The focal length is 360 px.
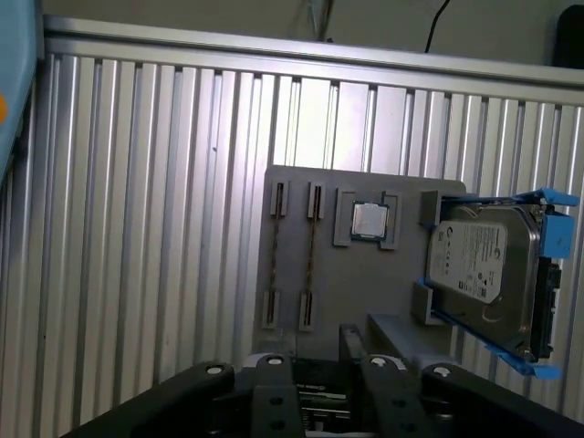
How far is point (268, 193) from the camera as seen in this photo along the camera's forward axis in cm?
35.8

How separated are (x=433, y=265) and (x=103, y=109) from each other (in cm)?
36.2

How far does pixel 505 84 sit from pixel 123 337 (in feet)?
1.56

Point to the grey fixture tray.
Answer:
(365, 292)

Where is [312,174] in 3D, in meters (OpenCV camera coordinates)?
(0.020, -0.048, 0.361)

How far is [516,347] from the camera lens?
232 mm

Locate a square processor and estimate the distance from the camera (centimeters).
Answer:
(370, 220), 35.4 centimeters

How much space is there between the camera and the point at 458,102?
0.37 meters

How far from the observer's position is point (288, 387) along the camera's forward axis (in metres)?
0.09

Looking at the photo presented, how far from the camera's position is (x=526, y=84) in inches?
14.64

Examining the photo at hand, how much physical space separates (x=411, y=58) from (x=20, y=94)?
1.221ft

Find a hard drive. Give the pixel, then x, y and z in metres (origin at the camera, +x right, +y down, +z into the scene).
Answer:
(479, 265), at (0.144, 0.032, 0.275)

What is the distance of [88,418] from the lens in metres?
0.37

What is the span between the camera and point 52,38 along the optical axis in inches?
13.93

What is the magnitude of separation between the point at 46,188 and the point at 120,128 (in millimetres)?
97

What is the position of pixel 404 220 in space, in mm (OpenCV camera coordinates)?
(114, -3, 365)

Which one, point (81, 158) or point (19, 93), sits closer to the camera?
point (19, 93)

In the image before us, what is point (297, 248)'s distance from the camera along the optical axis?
1.190ft

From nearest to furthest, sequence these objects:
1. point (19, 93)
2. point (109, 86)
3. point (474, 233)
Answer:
point (474, 233), point (19, 93), point (109, 86)

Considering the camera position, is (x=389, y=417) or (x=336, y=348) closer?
(x=389, y=417)
